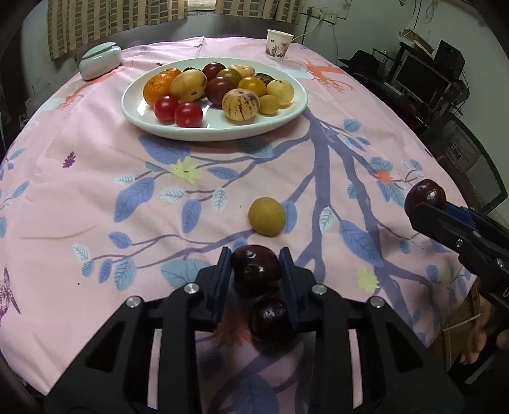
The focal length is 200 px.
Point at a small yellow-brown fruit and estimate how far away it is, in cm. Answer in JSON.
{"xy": [266, 216], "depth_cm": 13.1}
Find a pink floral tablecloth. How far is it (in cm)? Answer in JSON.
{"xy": [95, 197], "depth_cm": 13.7}
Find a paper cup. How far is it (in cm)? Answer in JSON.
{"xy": [278, 43], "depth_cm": 38.0}
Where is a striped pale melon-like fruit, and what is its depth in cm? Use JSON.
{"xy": [240, 105], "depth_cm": 18.8}
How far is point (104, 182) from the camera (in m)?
0.148
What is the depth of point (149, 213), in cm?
13.9
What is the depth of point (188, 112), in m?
0.176
